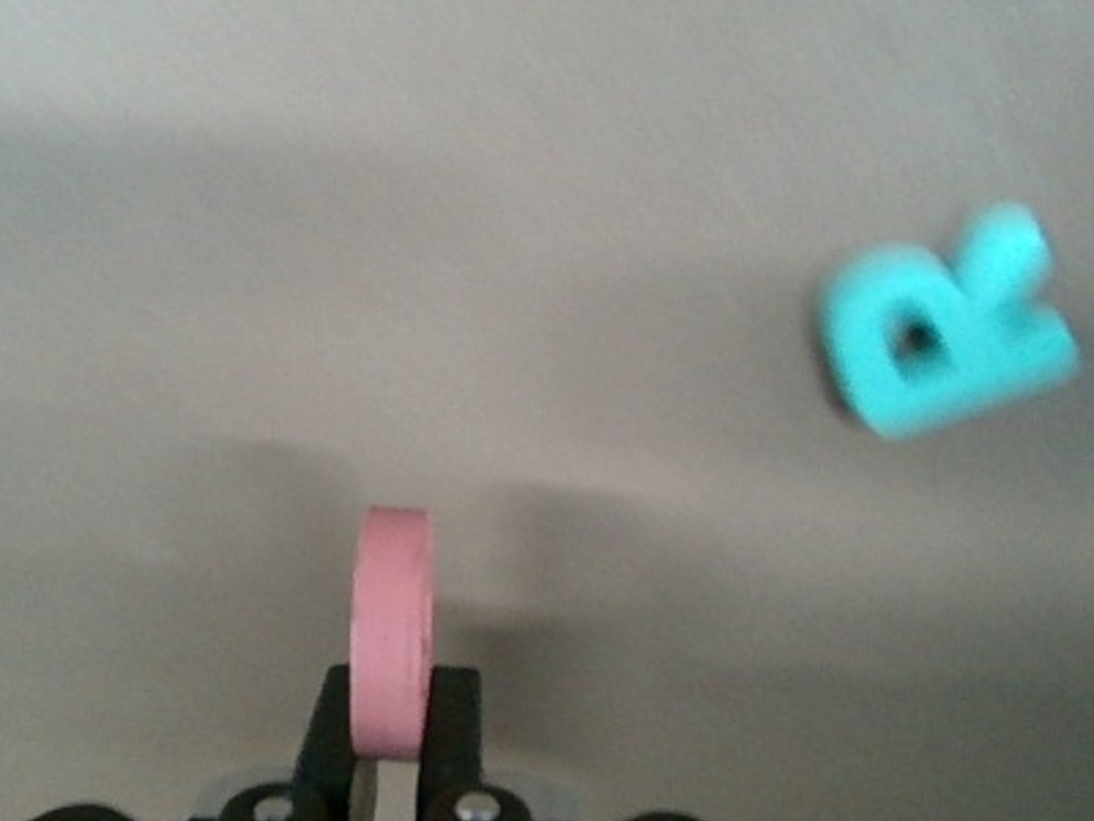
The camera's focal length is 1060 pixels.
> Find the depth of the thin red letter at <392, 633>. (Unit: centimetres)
13.5
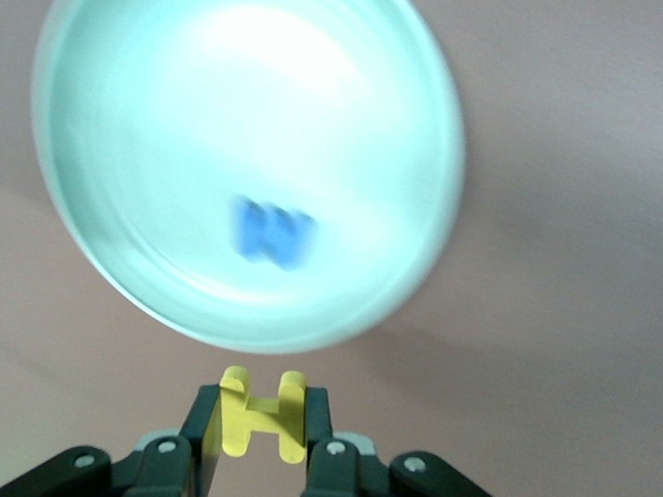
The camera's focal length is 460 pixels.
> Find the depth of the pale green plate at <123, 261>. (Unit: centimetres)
25.8
